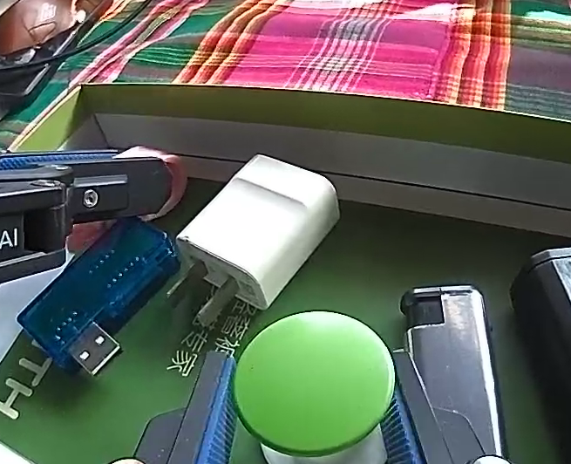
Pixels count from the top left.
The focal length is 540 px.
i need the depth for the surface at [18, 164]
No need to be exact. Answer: 0.15 m
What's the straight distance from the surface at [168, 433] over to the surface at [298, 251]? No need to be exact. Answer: 0.08 m
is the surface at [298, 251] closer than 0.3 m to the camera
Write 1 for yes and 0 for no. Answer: 1
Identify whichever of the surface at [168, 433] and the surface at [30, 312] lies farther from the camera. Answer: the surface at [30, 312]
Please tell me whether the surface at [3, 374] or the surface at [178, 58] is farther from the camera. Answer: the surface at [178, 58]
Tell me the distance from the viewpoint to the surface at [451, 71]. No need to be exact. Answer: 0.23 m
